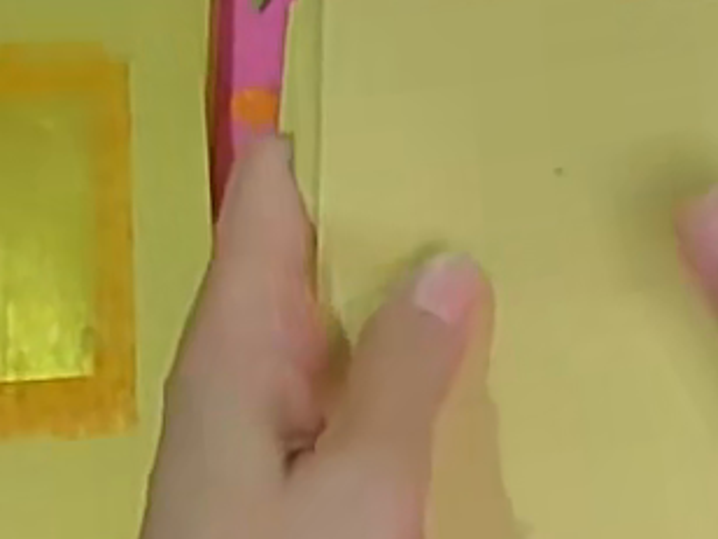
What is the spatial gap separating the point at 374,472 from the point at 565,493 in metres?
0.06

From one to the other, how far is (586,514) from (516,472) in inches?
0.69

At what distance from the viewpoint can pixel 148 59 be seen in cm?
50.5

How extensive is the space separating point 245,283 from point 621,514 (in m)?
0.09

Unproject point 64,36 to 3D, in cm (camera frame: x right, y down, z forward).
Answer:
(-10.4, -8.2, 50.4)

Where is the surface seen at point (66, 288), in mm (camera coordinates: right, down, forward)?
(-94, 6, 463)

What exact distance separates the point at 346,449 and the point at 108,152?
240 mm

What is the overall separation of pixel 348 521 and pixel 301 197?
2.73 inches

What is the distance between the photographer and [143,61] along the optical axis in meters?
0.50

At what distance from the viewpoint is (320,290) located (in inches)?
12.03

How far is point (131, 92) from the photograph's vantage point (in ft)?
1.64

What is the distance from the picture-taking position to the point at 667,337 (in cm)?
29.2

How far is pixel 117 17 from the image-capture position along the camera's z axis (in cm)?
50.8

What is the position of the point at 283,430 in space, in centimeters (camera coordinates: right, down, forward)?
(-1.5, 3.1, 27.7)

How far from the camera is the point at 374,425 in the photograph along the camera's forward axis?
0.902ft

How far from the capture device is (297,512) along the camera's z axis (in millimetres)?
262

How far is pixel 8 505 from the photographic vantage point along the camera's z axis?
436 mm
